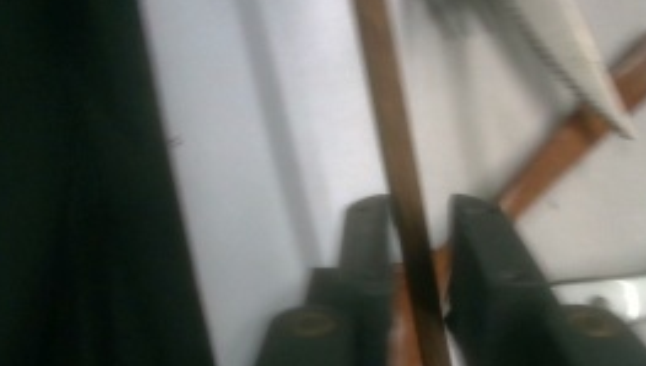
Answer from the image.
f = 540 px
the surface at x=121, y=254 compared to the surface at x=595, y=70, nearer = The surface at x=595, y=70.
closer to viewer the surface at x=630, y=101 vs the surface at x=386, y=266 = The surface at x=386, y=266.
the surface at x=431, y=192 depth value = 16.9 centimetres.
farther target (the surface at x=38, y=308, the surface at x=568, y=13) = The surface at x=38, y=308.
